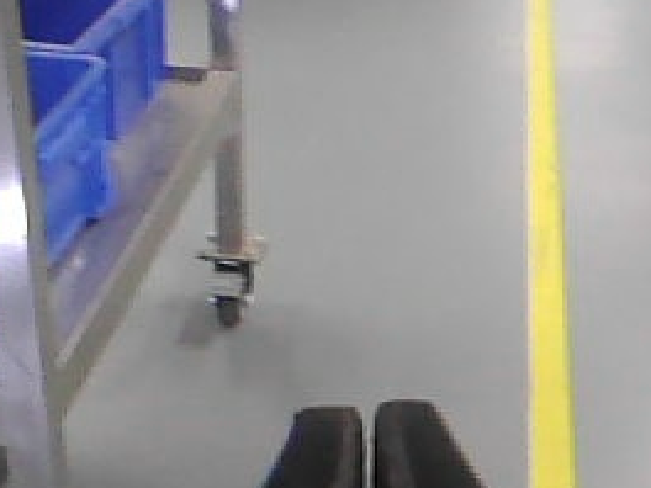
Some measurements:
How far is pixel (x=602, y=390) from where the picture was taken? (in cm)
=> 166.5 cm.
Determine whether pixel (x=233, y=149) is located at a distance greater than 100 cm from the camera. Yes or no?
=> Yes.
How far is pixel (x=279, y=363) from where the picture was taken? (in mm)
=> 1772 mm.
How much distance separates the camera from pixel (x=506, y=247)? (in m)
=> 2.084 m.
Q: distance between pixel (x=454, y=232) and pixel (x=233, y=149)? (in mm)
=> 512 mm.
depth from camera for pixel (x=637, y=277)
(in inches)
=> 75.9 in.
